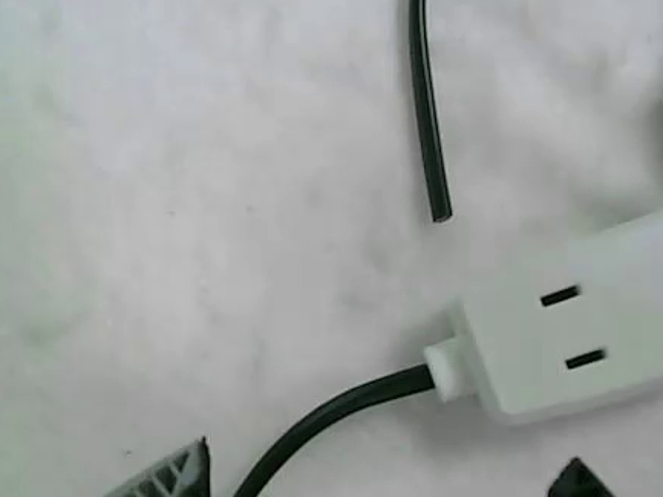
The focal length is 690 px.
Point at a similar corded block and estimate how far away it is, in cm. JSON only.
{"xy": [599, 320], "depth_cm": 11.8}
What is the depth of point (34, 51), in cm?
16.4
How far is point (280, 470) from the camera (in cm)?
14.7
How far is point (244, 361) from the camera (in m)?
0.150
